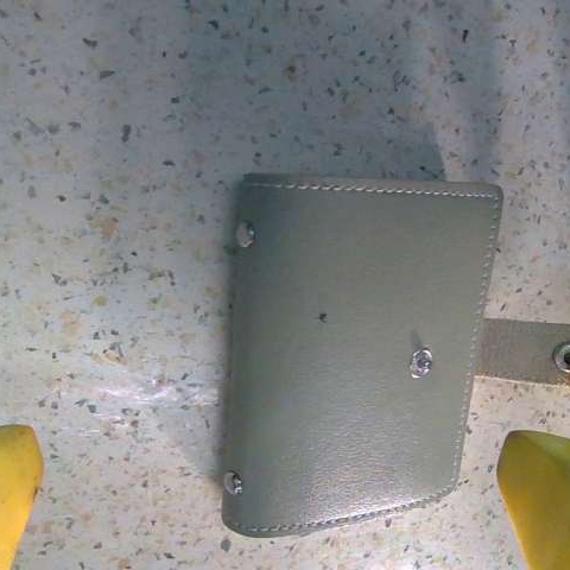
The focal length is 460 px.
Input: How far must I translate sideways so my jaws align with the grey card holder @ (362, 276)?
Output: 0.026 m to the right
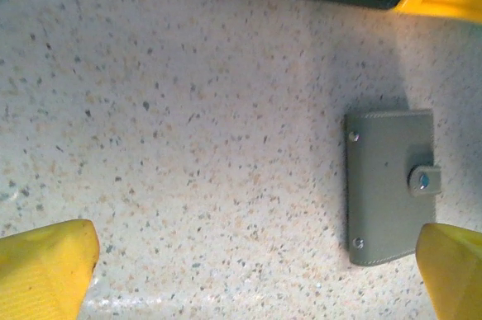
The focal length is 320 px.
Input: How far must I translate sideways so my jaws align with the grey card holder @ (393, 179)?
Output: 0.096 m to the right
